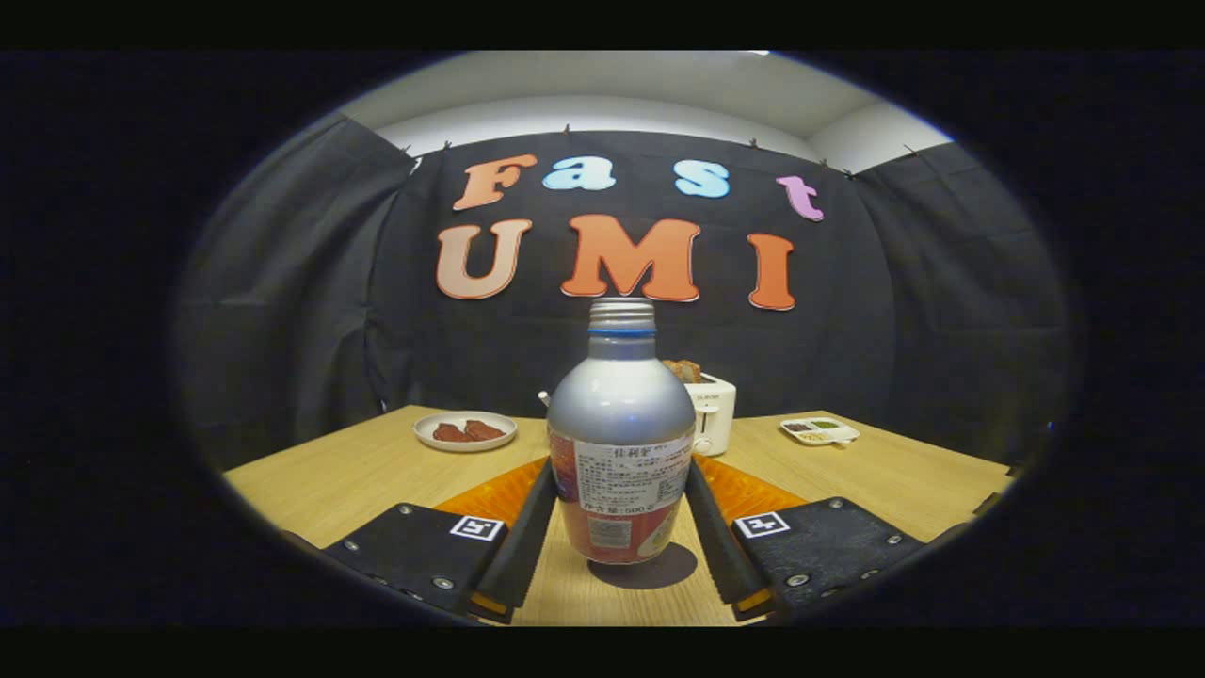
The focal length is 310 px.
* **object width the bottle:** 2 inches.
